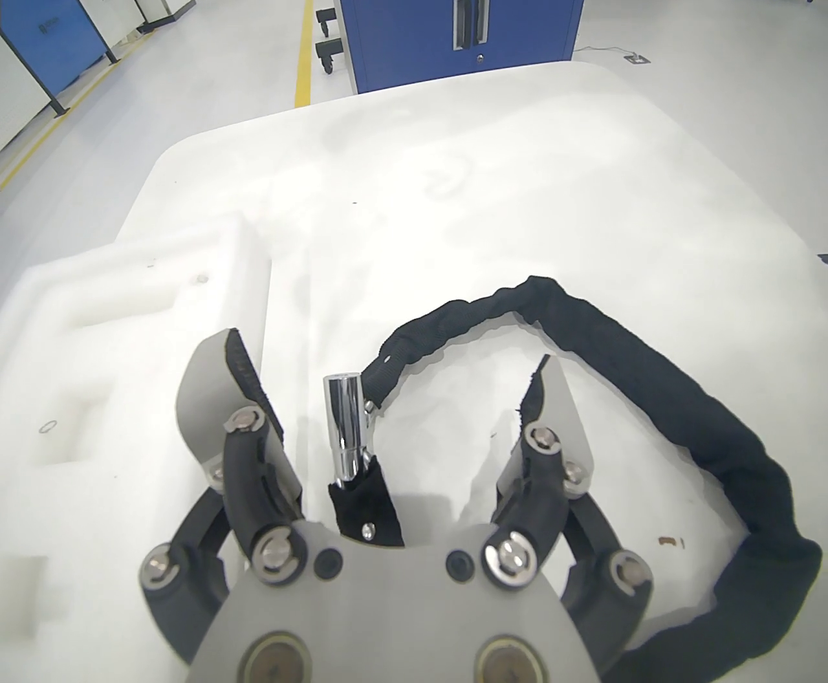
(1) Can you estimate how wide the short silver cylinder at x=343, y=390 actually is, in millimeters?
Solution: 17 mm, roughly.
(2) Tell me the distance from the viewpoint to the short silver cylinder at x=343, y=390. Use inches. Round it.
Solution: Looks like 5 in.
